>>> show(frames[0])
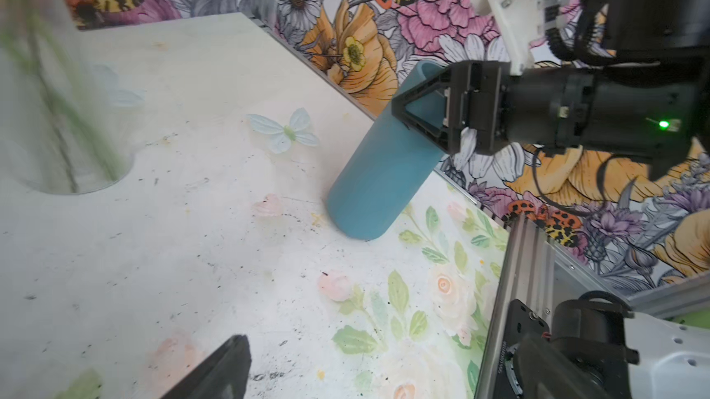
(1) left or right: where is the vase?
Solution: left
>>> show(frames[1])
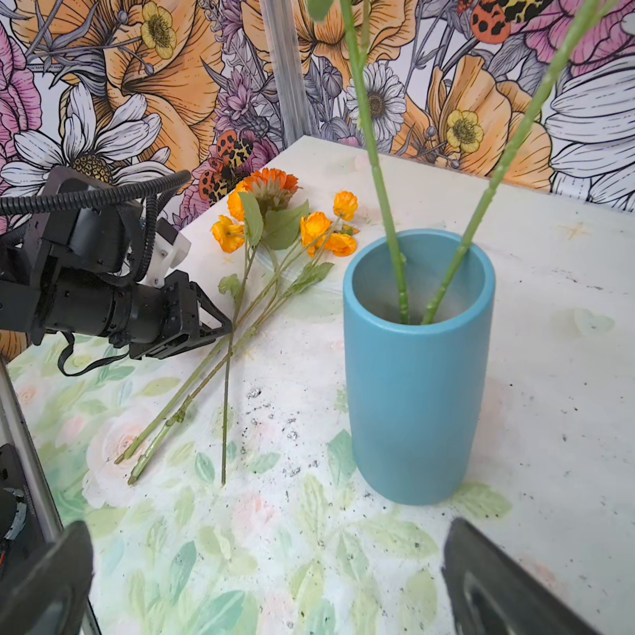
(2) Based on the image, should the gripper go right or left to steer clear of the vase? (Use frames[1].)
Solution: left
